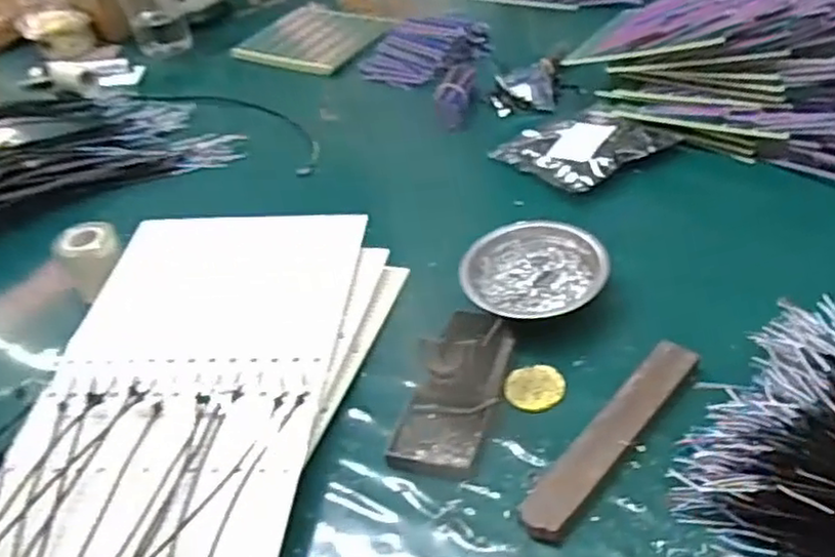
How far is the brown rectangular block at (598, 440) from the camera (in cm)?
53.5
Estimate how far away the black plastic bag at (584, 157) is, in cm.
79.4
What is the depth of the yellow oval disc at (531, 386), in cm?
58.2
